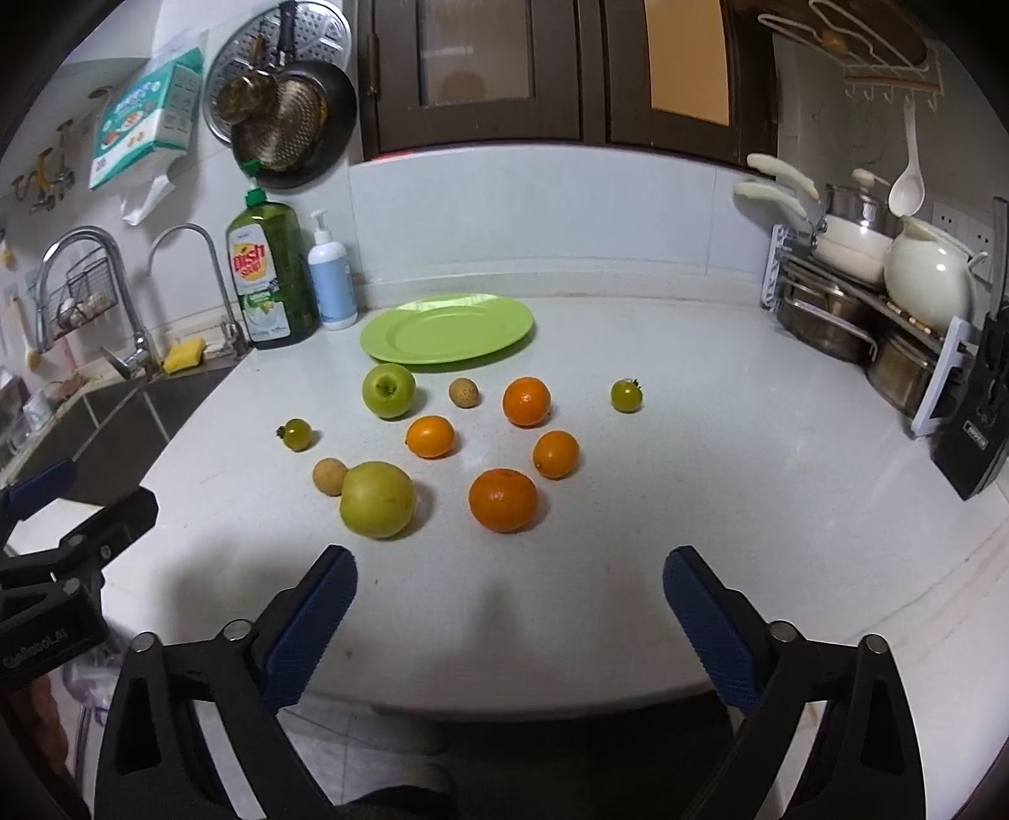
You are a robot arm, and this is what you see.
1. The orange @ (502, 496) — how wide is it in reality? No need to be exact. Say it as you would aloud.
Four centimetres.
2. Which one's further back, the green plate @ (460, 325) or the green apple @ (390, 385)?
The green plate.
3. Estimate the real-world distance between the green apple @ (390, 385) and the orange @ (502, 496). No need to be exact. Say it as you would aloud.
Sixteen centimetres.
